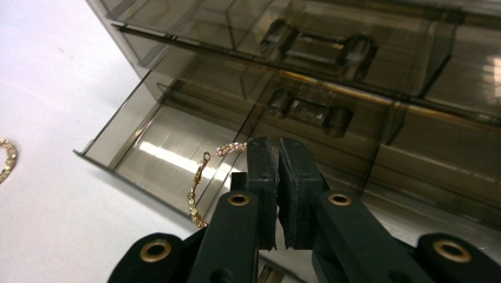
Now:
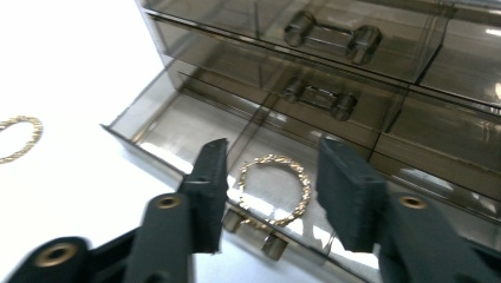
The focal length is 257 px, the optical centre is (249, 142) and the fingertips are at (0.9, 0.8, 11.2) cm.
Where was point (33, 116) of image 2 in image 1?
[7, 139]
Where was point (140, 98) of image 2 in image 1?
[115, 118]
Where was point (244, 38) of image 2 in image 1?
[219, 50]
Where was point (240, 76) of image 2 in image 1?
[222, 88]
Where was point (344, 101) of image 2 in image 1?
[337, 117]
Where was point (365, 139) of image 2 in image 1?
[364, 152]
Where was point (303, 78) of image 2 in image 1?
[289, 90]
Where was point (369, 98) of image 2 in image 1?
[365, 111]
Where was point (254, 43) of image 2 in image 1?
[232, 55]
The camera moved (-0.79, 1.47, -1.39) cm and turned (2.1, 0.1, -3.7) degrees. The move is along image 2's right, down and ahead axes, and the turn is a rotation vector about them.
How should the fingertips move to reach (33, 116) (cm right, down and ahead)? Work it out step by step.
Match in image 1: (7, 139)
Lens distortion: small
With the camera's turn undone = (7, 139) rotated by (-2.1, -0.1, 3.7) degrees = (7, 133)
Disparity in x = 7 - 33 = -26 px
Pixels from centre = 7 - 249 = -242 px
Depth = (focal length * move right - pixels from centre * move ahead) / disparity = (257 * (-0.79) - (-242) * (-1.39)) / (-26) = (-203.03 - 336.38) / (-26) = -539.41 / (-26) = 20.7 cm
Right of the camera ~ -17.6 cm
Down from the camera ~ -2.1 cm
Offset = (right, down, depth) - fingertips = (-17.6, -2.1, 20.7) - (0.9, 0.8, 11.2) = (-18.5, -2.9, 9.5) cm
Is that point where the fingertips would close? no
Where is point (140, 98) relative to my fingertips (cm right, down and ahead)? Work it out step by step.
Match in image 1: (115, 118)
Lens distortion: small
With the camera's turn undone = (115, 118) rotated by (-2.1, -0.1, 3.7) degrees = (116, 119)
Disparity in x = 116 - 140 = -24 px
Pixels from centre = 116 - 249 = -133 px
Depth = (focal length * move right - pixels from centre * move ahead) / disparity = (257 * (-0.79) - (-133) * (-1.39)) / (-24) = (-203.03 - 184.87) / (-24) = -387.9 / (-24) = 16.2 cm
Right of the camera = (x - centre x) * depth / focal length = (140 - 249) * 16.2 / 257 = -6.9 cm
Down from the camera = (y - centre y) * depth / focal length = (98 - 142) * 16.2 / 257 = -2.8 cm
Offset = (right, down, depth) - fingertips = (-6.9, -2.8, 16.2) - (0.9, 0.8, 11.2) = (-7.8, -3.6, 5.0) cm
Is that point where the fingertips would close? no
